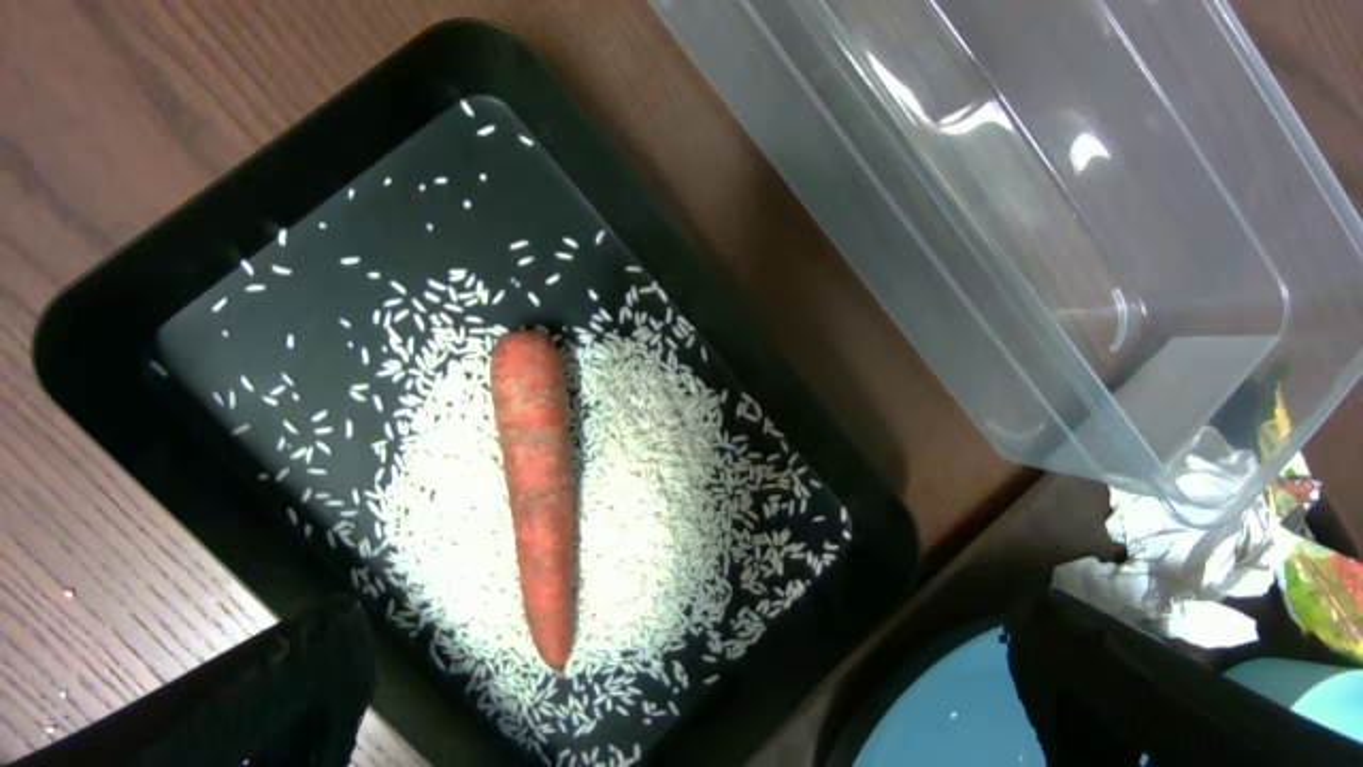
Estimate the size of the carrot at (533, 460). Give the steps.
Real size ≈ 12.8 cm
Opposite edges: (525, 330), (548, 664)
Apparent size = √((548 - 525)² + (664 - 330)²) = 335 px
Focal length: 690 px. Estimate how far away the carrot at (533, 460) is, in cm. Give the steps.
Distance = focal length × real size / apparent size = 690 × 12.8 / 335 = 26.4 cm
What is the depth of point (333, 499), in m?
0.260
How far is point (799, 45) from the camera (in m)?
0.222
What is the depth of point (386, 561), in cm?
26.4
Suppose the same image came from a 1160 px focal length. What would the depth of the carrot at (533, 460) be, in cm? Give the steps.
Distance = focal length × real size / apparent size = 1160 × 12.8 / 335 = 44.3 cm
